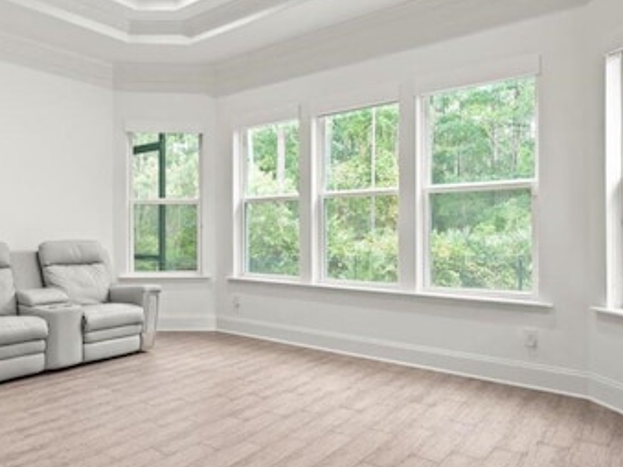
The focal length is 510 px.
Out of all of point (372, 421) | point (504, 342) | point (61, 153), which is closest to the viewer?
point (372, 421)

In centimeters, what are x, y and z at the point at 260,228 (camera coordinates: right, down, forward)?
(-58, -5, 540)

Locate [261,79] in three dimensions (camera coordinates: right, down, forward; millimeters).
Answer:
(-539, -1601, 5228)

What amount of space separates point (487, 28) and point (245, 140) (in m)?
2.55

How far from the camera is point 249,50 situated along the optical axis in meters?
5.18

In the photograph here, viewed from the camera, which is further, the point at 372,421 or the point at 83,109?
the point at 83,109

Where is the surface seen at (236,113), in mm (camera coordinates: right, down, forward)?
(-837, -1308, 5403)

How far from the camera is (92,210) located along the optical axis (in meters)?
5.15

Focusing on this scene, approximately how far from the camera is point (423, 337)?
4294mm

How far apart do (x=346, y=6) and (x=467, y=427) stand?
325 cm

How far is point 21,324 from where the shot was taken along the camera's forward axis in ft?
11.5

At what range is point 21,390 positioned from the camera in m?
3.32

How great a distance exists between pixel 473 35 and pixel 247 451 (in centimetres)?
338

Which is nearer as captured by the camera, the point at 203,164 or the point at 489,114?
the point at 489,114

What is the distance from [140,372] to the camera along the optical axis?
3.86 metres

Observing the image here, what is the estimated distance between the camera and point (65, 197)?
489cm

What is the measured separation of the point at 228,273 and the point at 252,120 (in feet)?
5.43

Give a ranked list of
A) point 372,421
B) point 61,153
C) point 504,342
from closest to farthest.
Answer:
point 372,421, point 504,342, point 61,153

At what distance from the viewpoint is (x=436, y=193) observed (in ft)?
14.1

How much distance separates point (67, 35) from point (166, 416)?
143 inches

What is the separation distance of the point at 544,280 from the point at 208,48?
143 inches

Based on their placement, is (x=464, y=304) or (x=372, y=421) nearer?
(x=372, y=421)

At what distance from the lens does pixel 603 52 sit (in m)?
3.53
